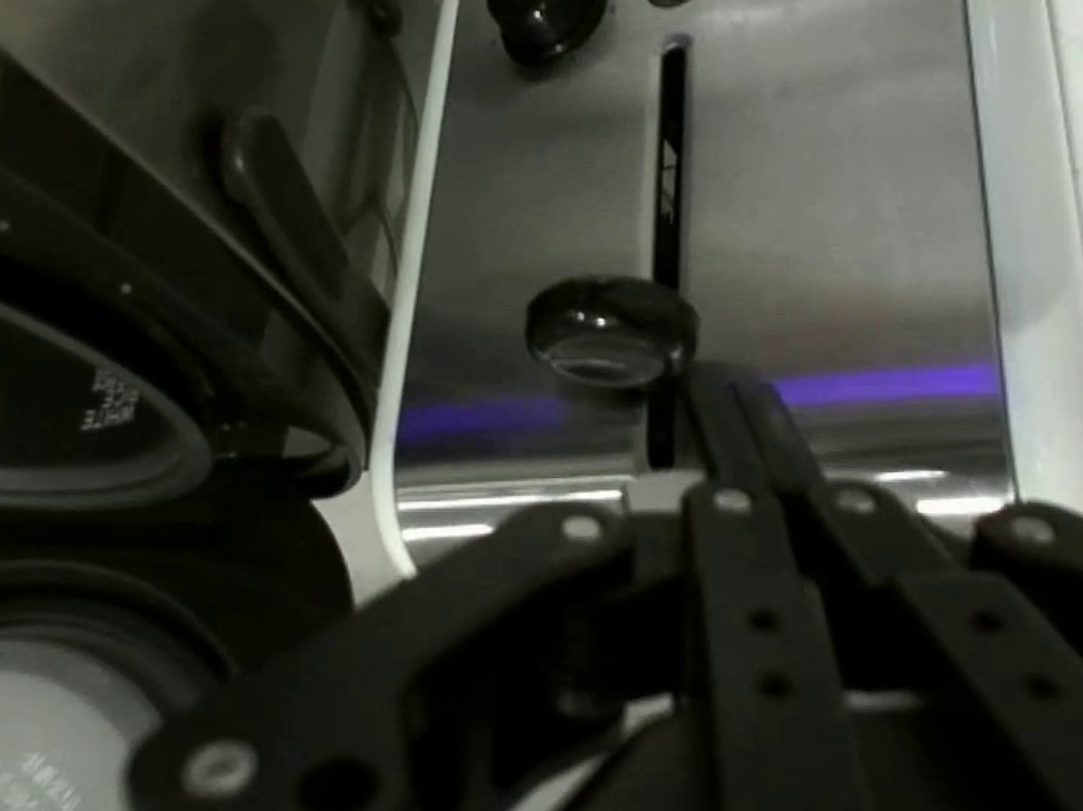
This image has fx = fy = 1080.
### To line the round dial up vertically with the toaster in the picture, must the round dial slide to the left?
No

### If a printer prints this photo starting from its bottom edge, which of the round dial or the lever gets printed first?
The lever

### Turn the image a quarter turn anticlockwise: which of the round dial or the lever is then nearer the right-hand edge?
The lever

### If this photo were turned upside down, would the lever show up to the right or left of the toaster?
Right

